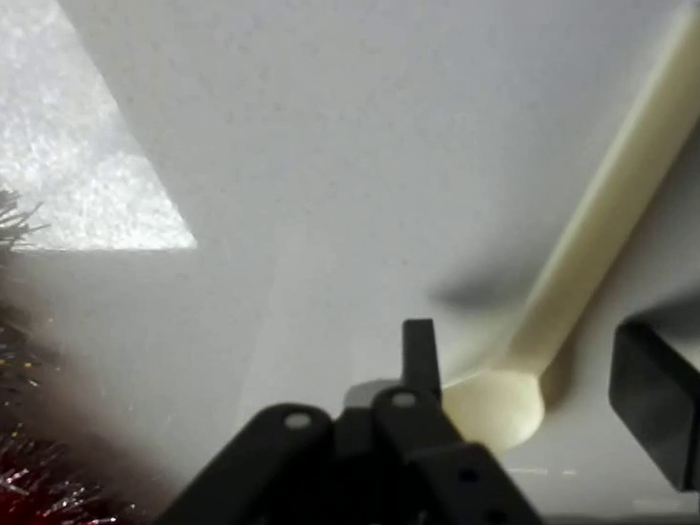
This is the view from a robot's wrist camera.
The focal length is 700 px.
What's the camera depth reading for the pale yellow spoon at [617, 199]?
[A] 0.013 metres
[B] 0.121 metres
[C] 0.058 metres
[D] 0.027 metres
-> [B] 0.121 metres
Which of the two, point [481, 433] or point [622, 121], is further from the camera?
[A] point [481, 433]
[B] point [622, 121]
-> [A] point [481, 433]
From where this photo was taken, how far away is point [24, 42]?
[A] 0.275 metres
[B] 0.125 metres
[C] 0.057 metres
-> [B] 0.125 metres
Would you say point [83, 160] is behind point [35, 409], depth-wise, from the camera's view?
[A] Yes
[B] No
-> [B] No
